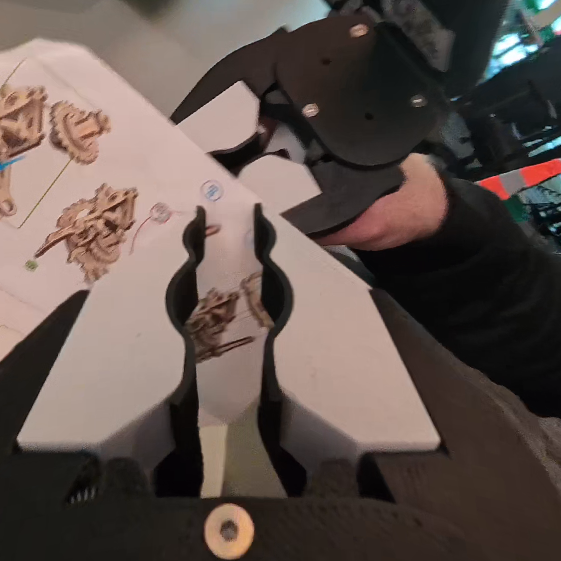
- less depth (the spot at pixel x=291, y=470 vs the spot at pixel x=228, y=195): The spot at pixel x=228, y=195
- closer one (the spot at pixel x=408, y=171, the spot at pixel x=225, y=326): The spot at pixel x=225, y=326
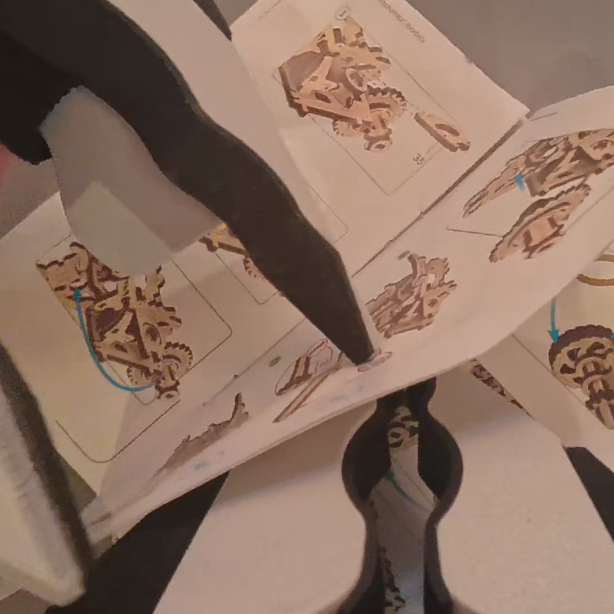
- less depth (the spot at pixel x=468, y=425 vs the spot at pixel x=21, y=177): The spot at pixel x=468, y=425
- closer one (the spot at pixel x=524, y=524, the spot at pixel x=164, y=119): The spot at pixel x=524, y=524
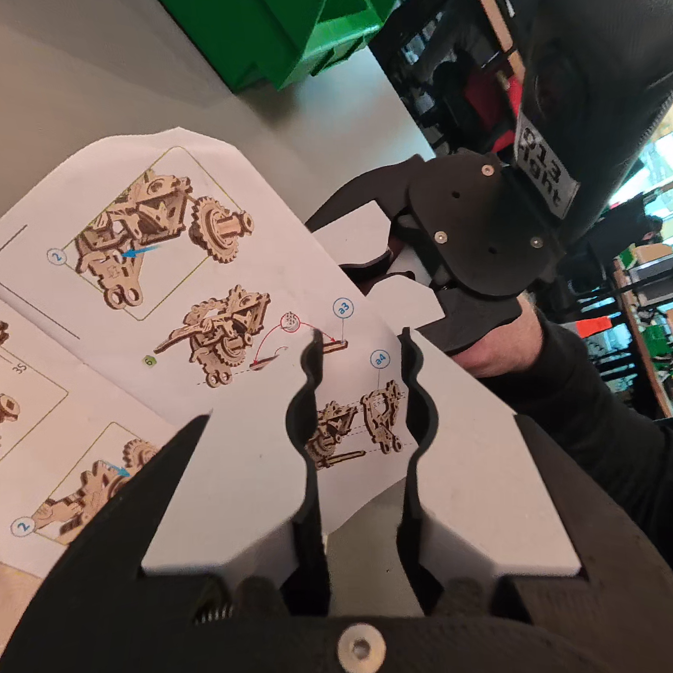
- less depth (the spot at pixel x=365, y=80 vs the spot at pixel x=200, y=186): The spot at pixel x=200, y=186
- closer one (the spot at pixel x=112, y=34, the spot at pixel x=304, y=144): The spot at pixel x=112, y=34
